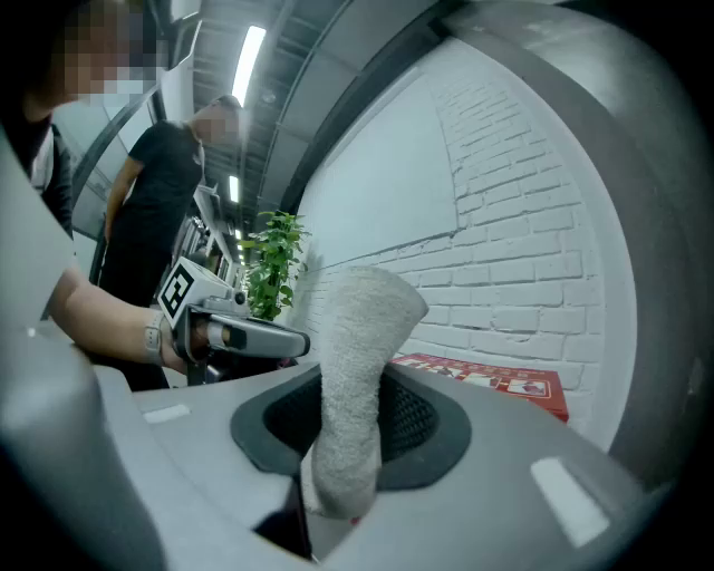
1. depth from camera for the surface at (310, 263)
Tell me briefly.
Approximately 65.6 inches.
2. From the camera's viewpoint, is the surface at (494, 384) closer in than the surface at (430, 263)? True or false?
true
3. Distance of the surface at (430, 263) relative to the surface at (408, 128)? Answer in a sentence.
I'd say 35.8 inches.
4. Calculate the distance from the surface at (373, 148) to the surface at (310, 263). Tell me briefly.
Close to 46.6 inches.
5. So how far away from us is the surface at (392, 203) in this picture? Tell me briefly.
Approximately 32.2 inches.
6. What is the distance between the camera and the surface at (395, 341)? Tell me briefly.
3.5 inches, roughly.
7. What is the distance between the camera and the surface at (408, 128)? Answer in a sentence.
The surface at (408, 128) sits about 31.8 inches away.
